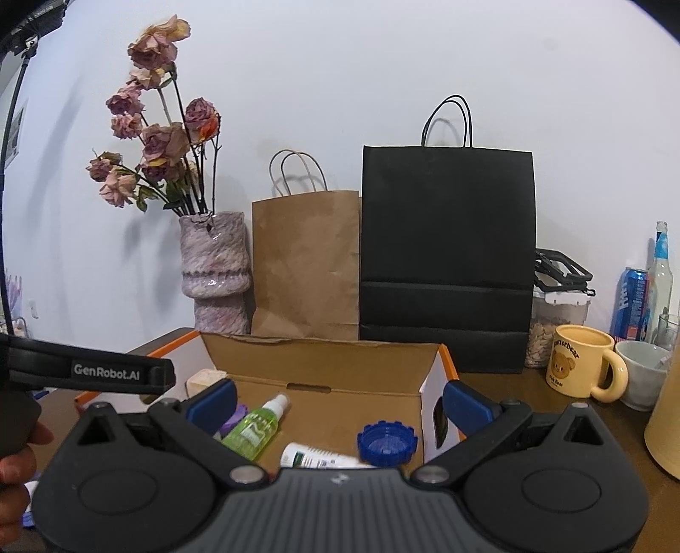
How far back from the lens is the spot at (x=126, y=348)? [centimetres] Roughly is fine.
I'd estimate 78 centimetres.
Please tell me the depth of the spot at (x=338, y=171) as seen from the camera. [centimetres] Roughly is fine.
Looks like 53 centimetres.
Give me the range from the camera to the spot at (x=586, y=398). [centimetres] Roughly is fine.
Its depth is about 32 centimetres.
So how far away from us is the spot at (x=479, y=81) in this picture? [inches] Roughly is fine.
Depth: 17 inches.
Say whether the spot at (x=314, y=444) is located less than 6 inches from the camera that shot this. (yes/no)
No
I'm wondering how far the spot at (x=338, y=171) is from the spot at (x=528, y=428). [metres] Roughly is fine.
That's roughly 0.54 metres.
